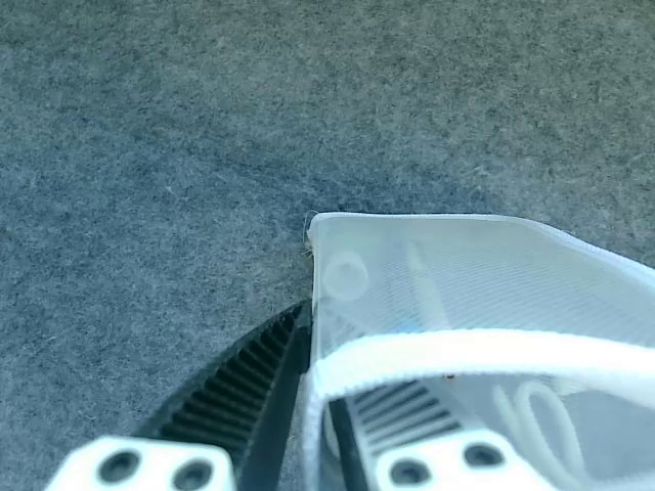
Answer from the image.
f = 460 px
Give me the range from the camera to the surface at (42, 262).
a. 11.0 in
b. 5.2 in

a. 11.0 in

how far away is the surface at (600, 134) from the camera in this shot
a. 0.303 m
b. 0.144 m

a. 0.303 m

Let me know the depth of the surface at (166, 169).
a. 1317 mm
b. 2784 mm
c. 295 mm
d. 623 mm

c. 295 mm

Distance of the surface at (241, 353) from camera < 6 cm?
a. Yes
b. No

b. No

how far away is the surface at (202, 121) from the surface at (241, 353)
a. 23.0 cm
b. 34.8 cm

a. 23.0 cm

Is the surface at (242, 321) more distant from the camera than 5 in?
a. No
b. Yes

b. Yes

